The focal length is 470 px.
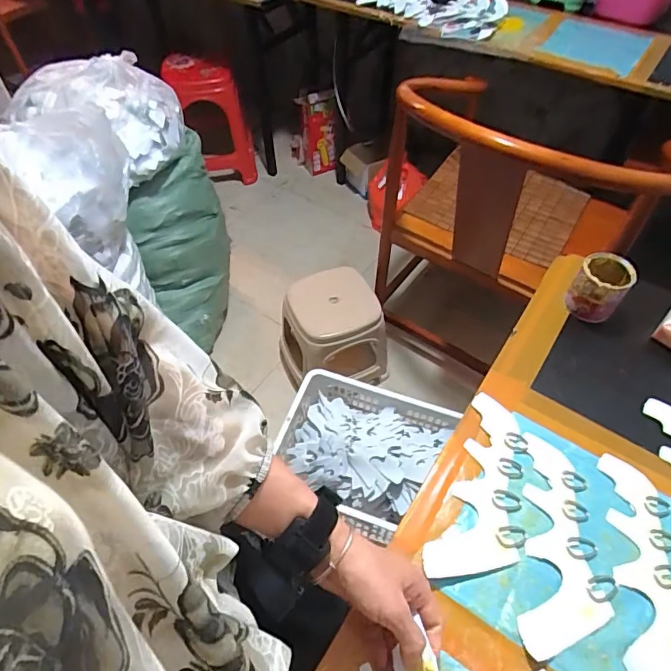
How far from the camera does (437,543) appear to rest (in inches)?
18.49

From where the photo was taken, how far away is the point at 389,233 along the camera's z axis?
3.865 ft

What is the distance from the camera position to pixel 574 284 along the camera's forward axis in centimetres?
62.7

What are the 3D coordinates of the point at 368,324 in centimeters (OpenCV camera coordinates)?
(8.4, -2.8, 120.0)

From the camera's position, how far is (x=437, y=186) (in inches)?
49.20

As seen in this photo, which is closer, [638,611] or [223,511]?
[223,511]

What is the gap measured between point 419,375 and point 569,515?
923 mm

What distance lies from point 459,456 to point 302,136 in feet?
5.765

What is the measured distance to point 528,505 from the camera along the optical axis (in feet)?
1.620

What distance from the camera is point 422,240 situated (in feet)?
3.772

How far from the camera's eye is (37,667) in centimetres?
14.8

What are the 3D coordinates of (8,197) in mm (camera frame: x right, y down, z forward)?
(-153, -64, 218)

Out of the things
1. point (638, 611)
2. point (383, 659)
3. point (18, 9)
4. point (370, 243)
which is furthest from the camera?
point (18, 9)

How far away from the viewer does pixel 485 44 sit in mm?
1207

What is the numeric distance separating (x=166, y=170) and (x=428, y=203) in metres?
0.667

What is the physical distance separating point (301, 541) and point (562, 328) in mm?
460

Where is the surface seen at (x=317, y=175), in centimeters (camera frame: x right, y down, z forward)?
(-7.9, -68.5, 199.1)

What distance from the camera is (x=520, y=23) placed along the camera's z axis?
1249 millimetres

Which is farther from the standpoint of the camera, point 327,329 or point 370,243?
point 370,243

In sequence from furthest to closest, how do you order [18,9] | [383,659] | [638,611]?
[18,9], [638,611], [383,659]

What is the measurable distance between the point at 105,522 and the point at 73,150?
0.895m

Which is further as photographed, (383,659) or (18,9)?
(18,9)

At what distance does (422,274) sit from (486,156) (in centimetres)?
75.9
